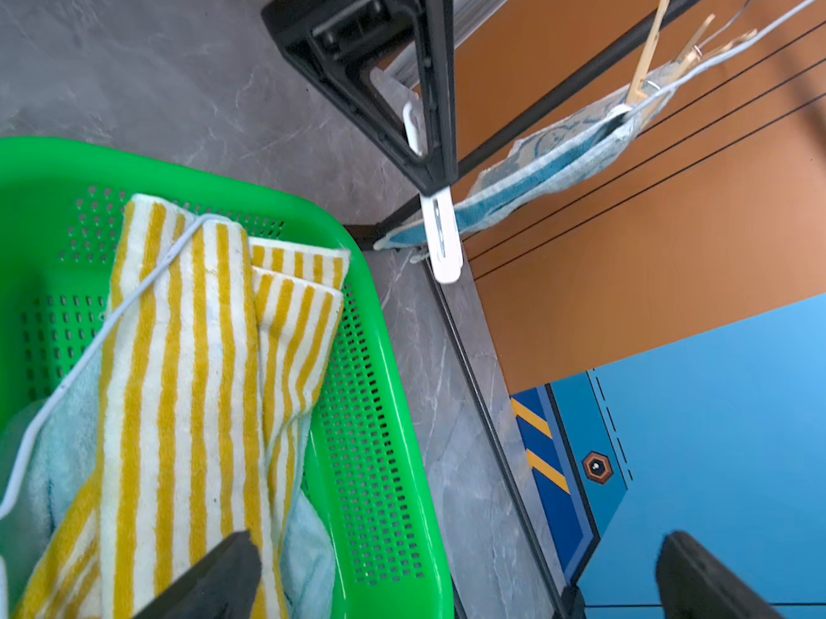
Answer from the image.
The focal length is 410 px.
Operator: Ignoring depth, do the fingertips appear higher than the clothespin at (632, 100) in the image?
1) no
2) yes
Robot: 1)
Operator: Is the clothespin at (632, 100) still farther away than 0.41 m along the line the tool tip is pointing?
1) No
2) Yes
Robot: 1)
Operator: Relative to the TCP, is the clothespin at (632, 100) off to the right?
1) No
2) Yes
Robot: 2)
